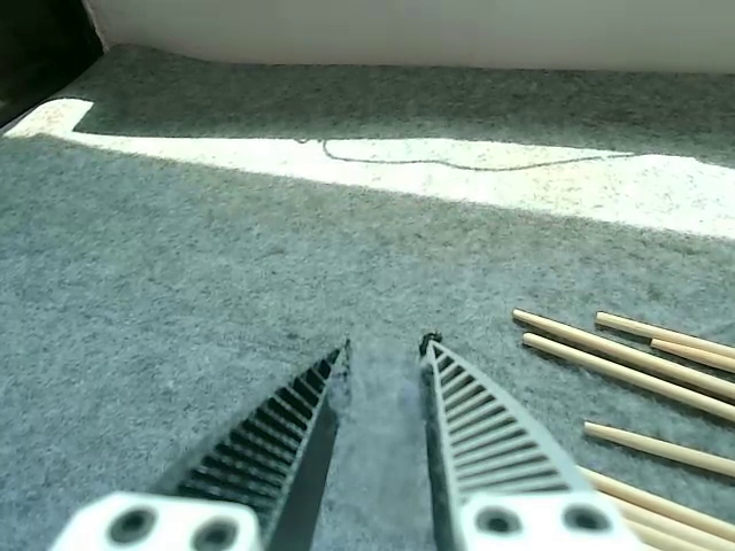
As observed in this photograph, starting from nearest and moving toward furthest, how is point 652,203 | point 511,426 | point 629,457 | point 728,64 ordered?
1. point 511,426
2. point 629,457
3. point 652,203
4. point 728,64

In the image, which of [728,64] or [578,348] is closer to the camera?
[578,348]

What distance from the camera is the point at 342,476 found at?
207 millimetres

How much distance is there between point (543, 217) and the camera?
0.297 metres

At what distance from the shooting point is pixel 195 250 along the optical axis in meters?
0.316

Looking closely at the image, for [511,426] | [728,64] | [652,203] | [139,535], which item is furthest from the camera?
[728,64]

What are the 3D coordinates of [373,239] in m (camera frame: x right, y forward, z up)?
(0.004, 0.302, 0.021)

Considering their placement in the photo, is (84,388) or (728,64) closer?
(84,388)

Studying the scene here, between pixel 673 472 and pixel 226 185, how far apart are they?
0.302 m

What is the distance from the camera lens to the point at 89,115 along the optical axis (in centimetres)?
45.8

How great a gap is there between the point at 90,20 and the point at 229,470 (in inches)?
23.36

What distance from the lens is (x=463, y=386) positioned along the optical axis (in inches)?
4.50

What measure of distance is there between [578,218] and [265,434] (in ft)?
0.806

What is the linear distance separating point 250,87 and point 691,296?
37.6 cm

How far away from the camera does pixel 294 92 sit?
443 millimetres

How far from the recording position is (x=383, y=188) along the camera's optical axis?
1.097 feet

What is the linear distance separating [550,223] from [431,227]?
6.7 cm

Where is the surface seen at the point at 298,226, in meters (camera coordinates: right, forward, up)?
(-0.043, 0.319, 0.030)

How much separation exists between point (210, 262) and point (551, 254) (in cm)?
19.3

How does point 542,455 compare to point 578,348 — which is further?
point 578,348

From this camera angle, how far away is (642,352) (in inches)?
8.78

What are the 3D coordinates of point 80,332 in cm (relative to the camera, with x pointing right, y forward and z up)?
(-15.4, 28.0, -3.1)

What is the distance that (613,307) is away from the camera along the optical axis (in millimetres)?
248
